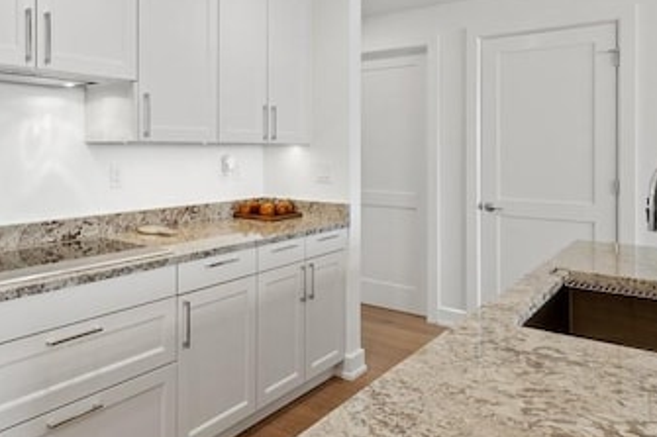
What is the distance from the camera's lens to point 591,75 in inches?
145

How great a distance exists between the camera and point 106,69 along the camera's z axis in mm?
2098

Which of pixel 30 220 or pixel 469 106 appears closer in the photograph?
pixel 30 220

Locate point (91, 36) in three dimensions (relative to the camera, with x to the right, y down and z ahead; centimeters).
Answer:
(-96, -73, 202)

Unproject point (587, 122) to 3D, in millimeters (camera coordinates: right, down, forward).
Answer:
(1615, -637, 3725)

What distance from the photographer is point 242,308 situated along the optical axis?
246 centimetres

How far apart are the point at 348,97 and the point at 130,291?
1.81 m

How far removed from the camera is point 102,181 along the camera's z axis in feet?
8.19

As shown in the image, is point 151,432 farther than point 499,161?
No

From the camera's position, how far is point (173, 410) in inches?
84.9

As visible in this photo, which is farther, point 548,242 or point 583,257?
point 548,242

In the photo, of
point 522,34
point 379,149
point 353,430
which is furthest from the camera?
point 379,149

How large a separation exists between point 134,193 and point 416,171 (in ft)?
8.08

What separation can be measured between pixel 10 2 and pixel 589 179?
345cm

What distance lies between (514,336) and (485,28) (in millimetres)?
3228

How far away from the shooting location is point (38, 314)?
1.61 m

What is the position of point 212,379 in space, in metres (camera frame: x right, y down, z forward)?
(-0.50, 0.67, 2.34)

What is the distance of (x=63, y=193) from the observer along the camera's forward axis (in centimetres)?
232

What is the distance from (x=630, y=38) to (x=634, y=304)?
2.43 meters

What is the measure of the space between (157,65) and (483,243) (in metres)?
2.70

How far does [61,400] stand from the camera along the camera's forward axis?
1.72 meters

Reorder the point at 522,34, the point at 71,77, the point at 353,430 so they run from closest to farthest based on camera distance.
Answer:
the point at 353,430, the point at 71,77, the point at 522,34

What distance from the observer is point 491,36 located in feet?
12.8
